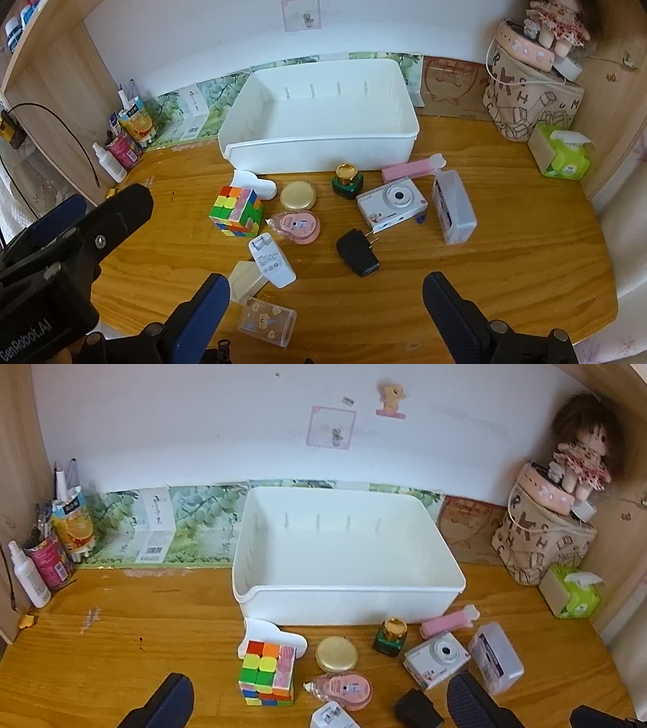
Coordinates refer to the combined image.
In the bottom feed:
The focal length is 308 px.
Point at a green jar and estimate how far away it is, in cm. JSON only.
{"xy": [390, 637], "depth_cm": 38.2}
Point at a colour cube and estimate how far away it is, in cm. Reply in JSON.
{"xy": [267, 672], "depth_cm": 31.0}
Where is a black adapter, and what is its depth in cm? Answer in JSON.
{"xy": [418, 712], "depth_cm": 32.1}
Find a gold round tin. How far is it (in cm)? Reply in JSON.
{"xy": [335, 654], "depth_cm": 38.0}
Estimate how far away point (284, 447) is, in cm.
46.5
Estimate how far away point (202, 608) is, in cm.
43.0
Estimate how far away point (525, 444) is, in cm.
45.8
